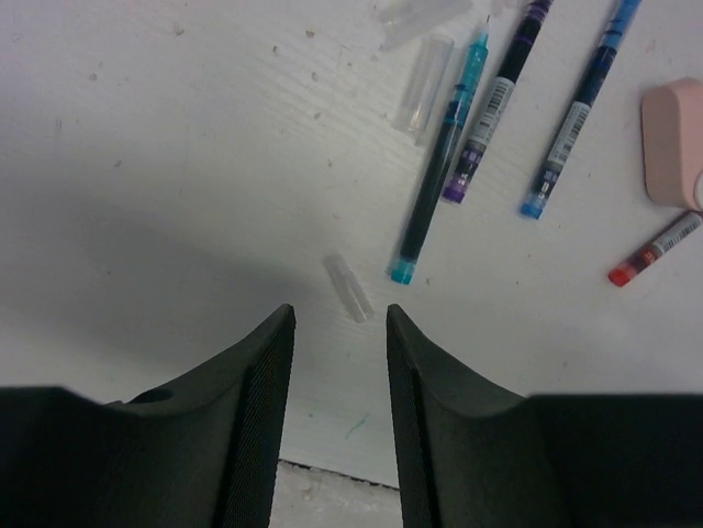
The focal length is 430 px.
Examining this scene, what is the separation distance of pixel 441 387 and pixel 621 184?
201 millimetres

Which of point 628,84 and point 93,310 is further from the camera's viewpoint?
point 628,84

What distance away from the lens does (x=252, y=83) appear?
0.567ft

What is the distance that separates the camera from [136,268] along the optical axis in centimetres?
17.8

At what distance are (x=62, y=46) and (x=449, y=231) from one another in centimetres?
17.4

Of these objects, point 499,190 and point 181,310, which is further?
point 499,190

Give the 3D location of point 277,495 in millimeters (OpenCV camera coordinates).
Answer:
(-41, 115, 215)

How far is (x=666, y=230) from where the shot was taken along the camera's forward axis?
240 mm

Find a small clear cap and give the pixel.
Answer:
(348, 288)

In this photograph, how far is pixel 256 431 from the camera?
9.3cm

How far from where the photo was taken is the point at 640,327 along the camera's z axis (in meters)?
0.25

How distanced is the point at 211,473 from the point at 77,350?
0.492ft

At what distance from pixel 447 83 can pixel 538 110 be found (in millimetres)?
50

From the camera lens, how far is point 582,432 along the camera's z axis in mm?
33

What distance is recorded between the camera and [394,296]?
0.21 m

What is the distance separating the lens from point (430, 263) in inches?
8.26

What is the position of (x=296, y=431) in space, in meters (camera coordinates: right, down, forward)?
(-0.031, 0.082, 0.213)

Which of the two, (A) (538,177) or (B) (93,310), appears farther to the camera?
(A) (538,177)
